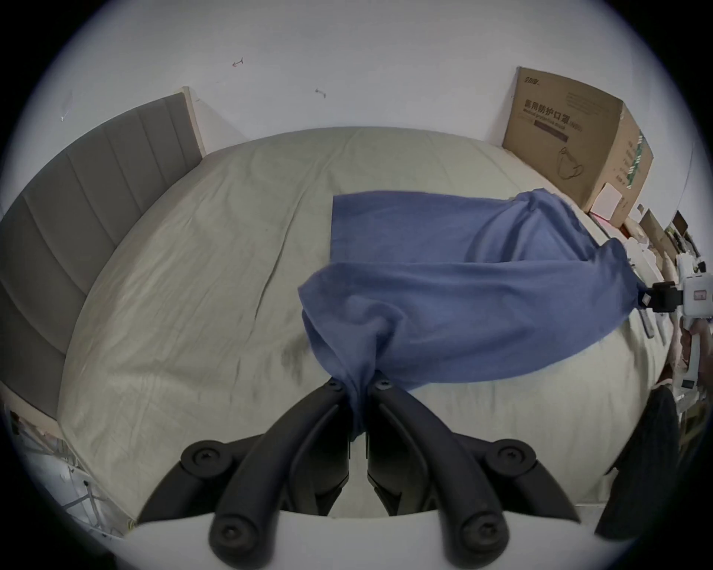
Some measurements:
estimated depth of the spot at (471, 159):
0.517 m
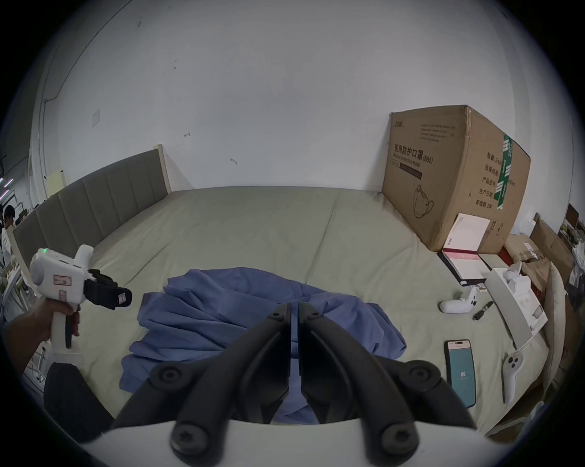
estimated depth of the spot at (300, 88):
0.714 m
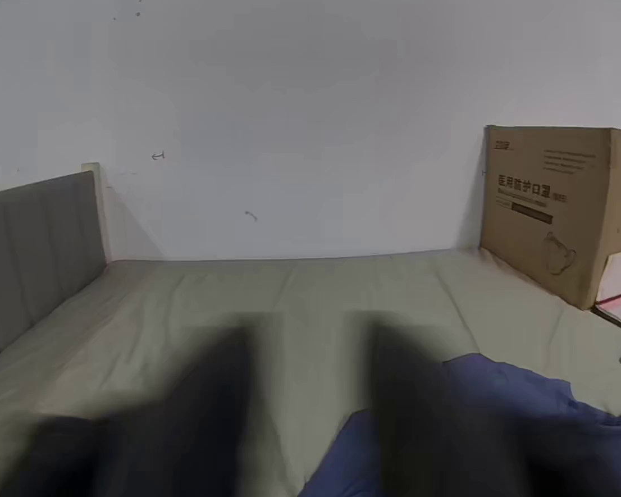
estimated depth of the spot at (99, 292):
0.951 m
